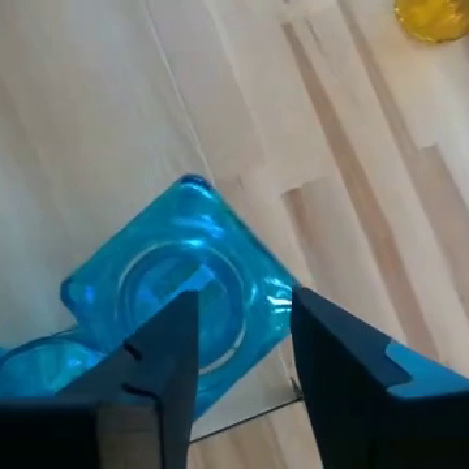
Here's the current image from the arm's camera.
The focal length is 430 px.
Operator: Suppose the blue vase near [185, 248] is to be moved into the yellow vase near [437, 20]'s column of the photo. Is the needed shift toward the right? Return JSON.
Robot: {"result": "yes"}
Operator: Would sliding the yellow vase near [437, 20] a little leftward in the image bring it nearer to the blue vase near [185, 248]? Return JSON.
Robot: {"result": "yes"}
Operator: In a nearest-first ordering of the blue vase near [185, 248] and the yellow vase near [437, 20] by distance from the camera, would placing the yellow vase near [437, 20] second be correct or wrong? Return JSON.
Robot: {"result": "correct"}
